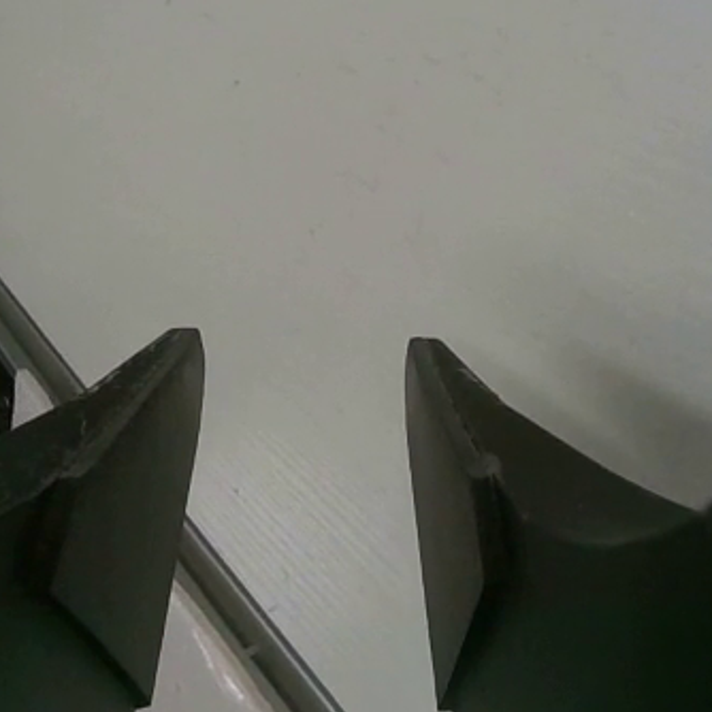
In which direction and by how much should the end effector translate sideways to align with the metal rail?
left 1.5 centimeters

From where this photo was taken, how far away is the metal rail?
32.7 centimeters

